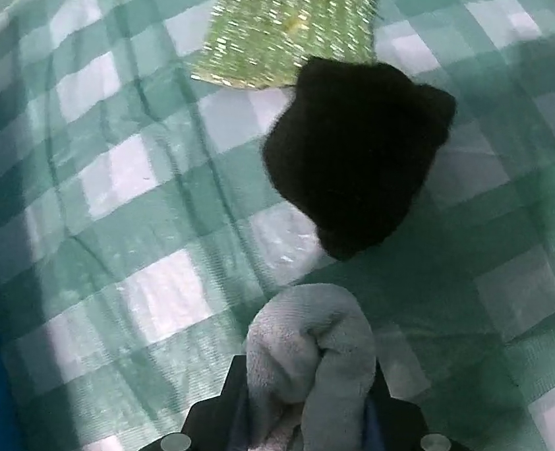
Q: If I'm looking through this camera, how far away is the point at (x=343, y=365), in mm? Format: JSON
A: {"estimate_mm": 96}
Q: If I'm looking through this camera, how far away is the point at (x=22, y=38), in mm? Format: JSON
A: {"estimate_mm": 205}
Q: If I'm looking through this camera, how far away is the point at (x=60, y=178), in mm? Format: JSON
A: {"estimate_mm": 177}
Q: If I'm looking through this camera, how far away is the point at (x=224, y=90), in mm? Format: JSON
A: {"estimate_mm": 173}
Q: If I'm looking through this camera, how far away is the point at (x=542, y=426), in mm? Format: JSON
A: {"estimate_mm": 126}
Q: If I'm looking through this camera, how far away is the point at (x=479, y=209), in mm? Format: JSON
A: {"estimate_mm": 149}
